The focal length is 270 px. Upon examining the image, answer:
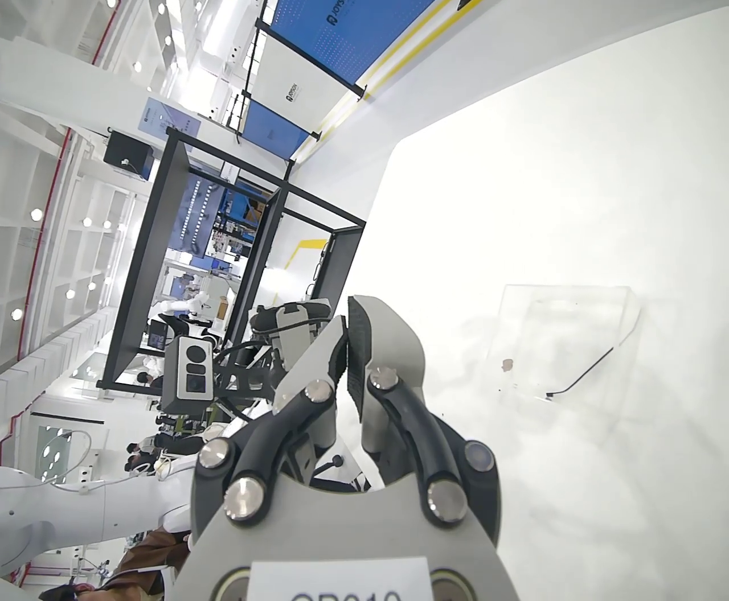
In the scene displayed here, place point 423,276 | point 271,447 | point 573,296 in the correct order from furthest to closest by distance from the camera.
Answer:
1. point 423,276
2. point 573,296
3. point 271,447

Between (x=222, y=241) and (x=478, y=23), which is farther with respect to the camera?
(x=222, y=241)

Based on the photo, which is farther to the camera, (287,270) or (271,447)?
(287,270)

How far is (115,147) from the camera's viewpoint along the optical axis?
241.8cm

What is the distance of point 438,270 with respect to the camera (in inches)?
15.58

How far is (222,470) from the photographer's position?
0.210 ft

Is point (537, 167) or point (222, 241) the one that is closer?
point (537, 167)

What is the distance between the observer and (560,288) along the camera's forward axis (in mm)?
250

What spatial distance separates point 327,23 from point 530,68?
6.227ft

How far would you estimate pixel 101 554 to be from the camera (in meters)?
2.54

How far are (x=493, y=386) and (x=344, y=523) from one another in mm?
273

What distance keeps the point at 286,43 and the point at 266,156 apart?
66.38 inches

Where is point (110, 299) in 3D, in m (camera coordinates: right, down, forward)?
(-3.884, 0.123, 4.167)

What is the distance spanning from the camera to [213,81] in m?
4.24

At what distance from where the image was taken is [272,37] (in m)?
2.28

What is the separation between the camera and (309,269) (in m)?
2.46

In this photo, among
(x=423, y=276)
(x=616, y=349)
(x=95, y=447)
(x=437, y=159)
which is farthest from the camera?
(x=95, y=447)

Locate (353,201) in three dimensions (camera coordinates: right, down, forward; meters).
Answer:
(-0.042, -0.703, 2.147)

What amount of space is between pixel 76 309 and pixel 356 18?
516.0cm

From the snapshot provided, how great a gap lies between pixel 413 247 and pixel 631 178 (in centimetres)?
28.4

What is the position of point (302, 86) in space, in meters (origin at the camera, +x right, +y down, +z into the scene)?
(-0.598, -2.201, 2.874)

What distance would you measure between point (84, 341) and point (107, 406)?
48.59 inches

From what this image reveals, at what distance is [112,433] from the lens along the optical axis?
317.6 cm
